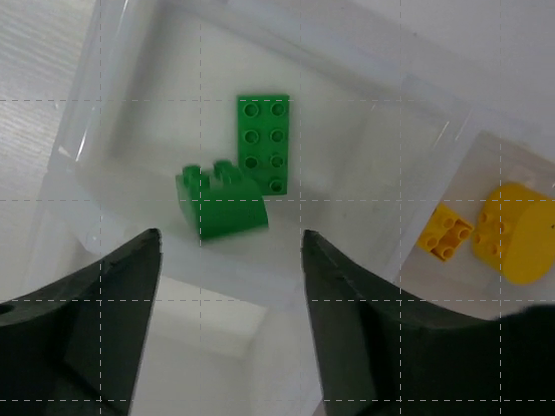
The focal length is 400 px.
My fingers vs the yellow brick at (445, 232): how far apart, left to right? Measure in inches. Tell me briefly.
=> Maybe 5.4 inches right.
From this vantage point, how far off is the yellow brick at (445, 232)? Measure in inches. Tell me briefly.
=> 10.2 inches or so.
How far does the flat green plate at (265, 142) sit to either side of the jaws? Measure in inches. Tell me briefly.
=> Approximately 0.7 inches right.
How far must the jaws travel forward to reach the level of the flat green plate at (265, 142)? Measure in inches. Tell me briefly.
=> Something like 3.8 inches.
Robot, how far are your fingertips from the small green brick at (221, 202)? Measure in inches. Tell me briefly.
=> I estimate 1.1 inches.
